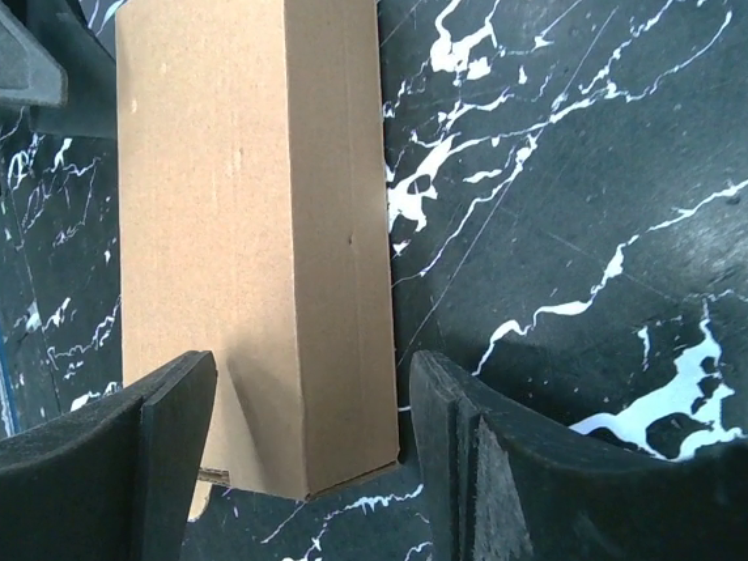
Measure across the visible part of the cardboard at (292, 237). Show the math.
Physical span: about 10.1 cm
Opposite edges: (121, 245), (386, 234)
Span in the image = sqrt((386 - 121)^2 + (245 - 234)^2) = 265 px
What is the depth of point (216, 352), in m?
0.16
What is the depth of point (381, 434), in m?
0.17
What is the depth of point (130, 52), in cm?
19.9
